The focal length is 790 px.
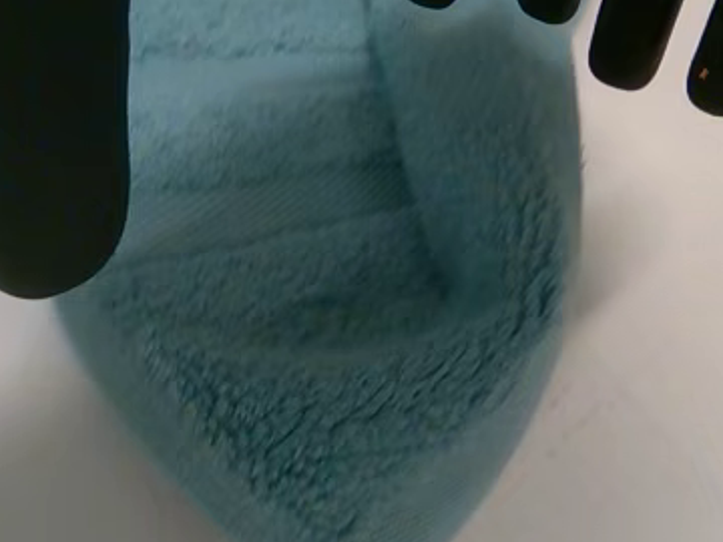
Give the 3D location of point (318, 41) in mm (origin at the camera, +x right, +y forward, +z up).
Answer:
(-10, 193, 57)

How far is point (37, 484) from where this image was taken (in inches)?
5.17

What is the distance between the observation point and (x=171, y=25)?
0.608 ft

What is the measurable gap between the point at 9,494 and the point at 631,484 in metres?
0.121

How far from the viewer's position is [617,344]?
0.636ft

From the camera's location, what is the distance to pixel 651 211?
0.774 ft

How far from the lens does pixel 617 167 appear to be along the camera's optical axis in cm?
24.2

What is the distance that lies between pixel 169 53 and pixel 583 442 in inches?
4.99

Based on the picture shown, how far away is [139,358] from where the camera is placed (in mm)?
141

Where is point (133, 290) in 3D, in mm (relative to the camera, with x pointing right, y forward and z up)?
(-40, 145, -3)

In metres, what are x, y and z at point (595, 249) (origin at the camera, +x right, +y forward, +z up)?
(0.064, 0.213, 0.006)

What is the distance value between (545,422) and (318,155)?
7.6cm

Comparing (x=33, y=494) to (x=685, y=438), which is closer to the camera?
(x=33, y=494)

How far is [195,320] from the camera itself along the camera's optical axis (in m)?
0.146

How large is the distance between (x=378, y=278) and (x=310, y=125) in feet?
0.132

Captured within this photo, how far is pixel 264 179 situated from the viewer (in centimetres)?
16.8

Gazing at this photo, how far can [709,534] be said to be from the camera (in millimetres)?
170

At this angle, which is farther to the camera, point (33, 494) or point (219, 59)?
point (219, 59)

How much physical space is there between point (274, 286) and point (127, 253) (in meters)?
0.027

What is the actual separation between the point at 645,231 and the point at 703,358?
4.3cm
